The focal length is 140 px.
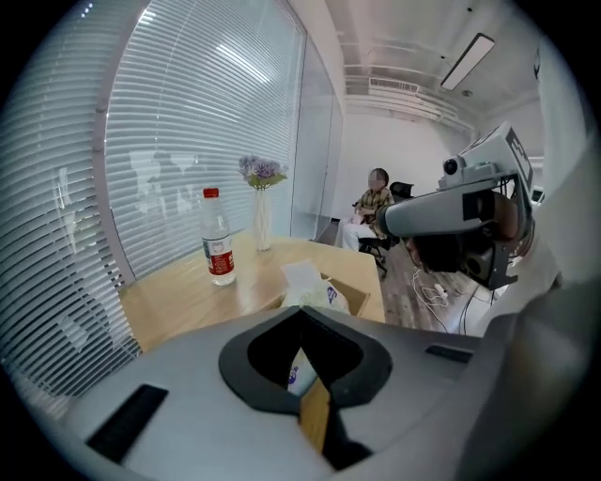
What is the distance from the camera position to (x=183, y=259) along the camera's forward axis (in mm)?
391

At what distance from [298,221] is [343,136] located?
2.52 m

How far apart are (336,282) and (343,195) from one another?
3049mm

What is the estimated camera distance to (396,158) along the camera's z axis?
2415 millimetres

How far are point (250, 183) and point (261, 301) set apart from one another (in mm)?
326

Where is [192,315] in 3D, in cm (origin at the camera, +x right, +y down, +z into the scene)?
(-21.3, 15.1, 22.1)

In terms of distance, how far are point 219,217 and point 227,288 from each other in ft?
0.55

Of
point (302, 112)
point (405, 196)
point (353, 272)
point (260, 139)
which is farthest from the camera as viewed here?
point (405, 196)

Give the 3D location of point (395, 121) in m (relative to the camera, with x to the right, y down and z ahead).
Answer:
(2.033, -2.515, 2.154)

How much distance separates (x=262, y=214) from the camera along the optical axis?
1.439 ft

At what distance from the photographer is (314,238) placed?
2.11m

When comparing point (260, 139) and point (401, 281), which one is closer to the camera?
point (260, 139)

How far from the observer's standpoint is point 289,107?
75.1 cm

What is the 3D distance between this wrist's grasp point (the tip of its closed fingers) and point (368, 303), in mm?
257

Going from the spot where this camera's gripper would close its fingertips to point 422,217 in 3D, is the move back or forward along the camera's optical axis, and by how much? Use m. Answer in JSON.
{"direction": "back", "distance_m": 0.033}

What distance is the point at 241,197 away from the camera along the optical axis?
0.64 m

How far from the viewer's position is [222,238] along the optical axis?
27.3cm

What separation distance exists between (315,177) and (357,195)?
67.67 inches

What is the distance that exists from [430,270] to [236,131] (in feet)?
2.43

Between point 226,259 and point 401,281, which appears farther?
point 401,281

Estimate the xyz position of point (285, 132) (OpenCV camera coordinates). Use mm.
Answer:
(-102, -699, 800)

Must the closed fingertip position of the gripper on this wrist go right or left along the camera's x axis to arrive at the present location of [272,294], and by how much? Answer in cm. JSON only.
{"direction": "left", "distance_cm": 7.1}

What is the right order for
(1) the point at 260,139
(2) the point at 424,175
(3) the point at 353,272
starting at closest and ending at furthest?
(3) the point at 353,272 → (1) the point at 260,139 → (2) the point at 424,175

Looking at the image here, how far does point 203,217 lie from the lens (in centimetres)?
25.4

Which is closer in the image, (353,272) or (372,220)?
(353,272)

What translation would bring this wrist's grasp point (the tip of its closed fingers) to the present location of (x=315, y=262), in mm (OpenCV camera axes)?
(39, 22, 340)

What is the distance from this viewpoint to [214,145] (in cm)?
42.5
